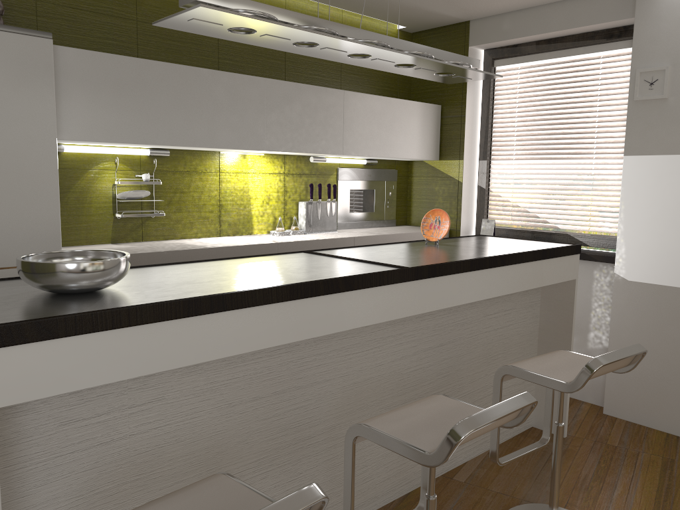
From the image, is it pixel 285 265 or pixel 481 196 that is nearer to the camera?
pixel 285 265

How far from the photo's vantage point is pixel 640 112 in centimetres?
350

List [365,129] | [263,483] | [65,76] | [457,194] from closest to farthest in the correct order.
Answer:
[263,483] → [65,76] → [365,129] → [457,194]

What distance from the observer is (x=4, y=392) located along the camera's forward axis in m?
1.36

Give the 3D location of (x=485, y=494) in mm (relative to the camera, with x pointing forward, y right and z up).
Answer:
(2799, 693, -1138)

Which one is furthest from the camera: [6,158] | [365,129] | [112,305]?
[365,129]

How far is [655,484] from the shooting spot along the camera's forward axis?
292cm

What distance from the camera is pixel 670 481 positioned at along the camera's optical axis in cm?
295

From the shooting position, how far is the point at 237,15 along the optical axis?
1.88 m

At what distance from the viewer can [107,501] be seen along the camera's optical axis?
5.84ft

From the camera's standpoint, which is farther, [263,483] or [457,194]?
[457,194]

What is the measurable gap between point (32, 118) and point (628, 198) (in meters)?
3.27

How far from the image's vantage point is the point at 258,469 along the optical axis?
85.1 inches

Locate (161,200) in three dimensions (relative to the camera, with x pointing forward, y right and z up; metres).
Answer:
(3.50, -1.06, 0.32)

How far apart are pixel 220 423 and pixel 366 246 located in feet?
4.32

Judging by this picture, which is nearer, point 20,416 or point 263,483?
point 20,416

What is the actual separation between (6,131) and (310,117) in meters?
1.81

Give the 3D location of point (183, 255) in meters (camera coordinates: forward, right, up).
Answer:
(3.13, -0.83, 0.00)

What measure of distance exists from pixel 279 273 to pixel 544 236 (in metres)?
2.76

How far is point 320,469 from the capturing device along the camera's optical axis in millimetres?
2382

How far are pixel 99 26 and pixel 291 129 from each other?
47.2 inches

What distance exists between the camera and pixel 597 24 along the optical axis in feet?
12.4

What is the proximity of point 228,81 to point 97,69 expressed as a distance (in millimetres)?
736
